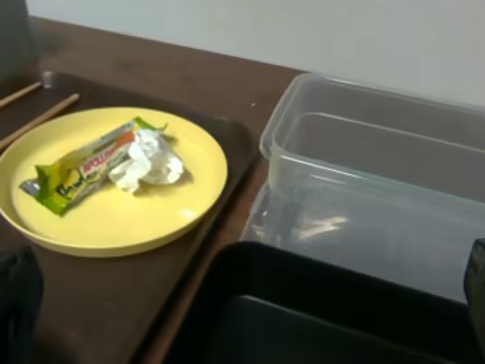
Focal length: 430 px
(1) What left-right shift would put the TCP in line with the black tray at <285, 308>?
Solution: 1.0 in right
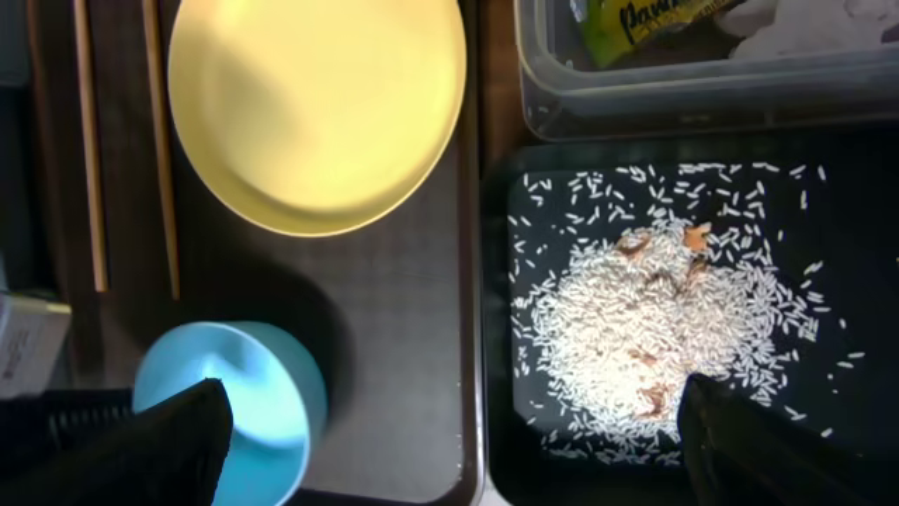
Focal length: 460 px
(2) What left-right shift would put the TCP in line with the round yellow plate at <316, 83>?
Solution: 3.2 in left
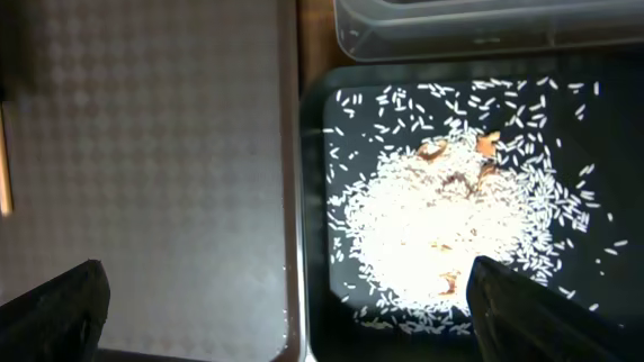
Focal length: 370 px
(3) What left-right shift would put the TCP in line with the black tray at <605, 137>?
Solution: 7.3 in right
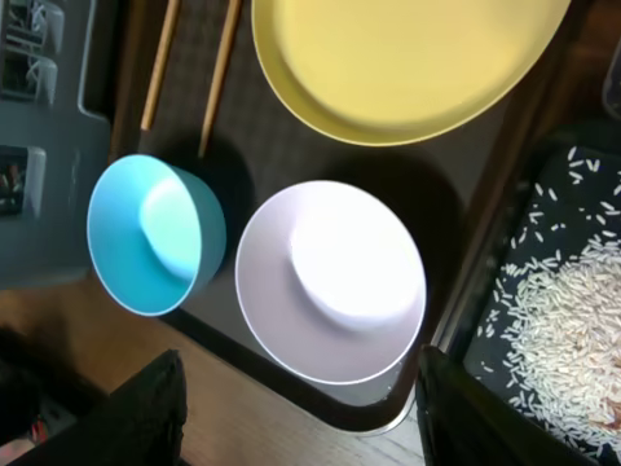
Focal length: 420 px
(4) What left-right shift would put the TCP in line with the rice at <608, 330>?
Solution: 6.4 in right
